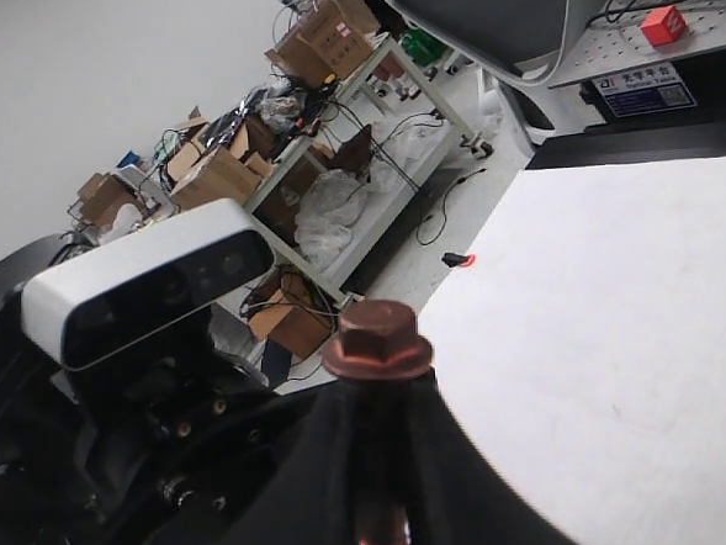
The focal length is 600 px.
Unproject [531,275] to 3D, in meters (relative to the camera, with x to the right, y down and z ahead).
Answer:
(0.191, 0.003, 0.682)

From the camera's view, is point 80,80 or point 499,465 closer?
point 499,465

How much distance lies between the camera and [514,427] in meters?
0.57

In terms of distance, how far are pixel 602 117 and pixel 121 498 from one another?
80.6 cm

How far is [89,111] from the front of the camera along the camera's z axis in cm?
344.3

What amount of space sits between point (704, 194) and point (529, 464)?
30.3cm

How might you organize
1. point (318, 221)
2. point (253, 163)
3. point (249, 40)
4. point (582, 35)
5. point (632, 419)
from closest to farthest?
point (632, 419) < point (582, 35) < point (253, 163) < point (318, 221) < point (249, 40)

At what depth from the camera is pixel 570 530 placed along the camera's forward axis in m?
0.47

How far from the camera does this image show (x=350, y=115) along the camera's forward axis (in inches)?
118.52

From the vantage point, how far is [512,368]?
2.015 ft

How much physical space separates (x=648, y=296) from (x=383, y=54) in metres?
2.27

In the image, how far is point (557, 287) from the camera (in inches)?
25.13

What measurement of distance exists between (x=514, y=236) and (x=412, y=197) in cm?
231.7

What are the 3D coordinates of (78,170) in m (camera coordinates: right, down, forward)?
(-1.617, -0.580, 3.462)

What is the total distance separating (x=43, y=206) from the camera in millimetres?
3425

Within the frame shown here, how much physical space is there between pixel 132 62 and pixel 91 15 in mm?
315

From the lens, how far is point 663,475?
1.438 feet

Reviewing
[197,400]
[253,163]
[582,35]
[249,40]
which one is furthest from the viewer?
[249,40]

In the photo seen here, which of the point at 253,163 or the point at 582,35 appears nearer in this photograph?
the point at 582,35

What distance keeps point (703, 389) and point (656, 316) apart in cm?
8.6

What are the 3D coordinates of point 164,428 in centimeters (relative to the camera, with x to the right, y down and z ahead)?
(-7.4, 5.8, 23.2)

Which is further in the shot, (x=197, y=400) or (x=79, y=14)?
(x=79, y=14)

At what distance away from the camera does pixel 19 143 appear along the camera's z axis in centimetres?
334.4
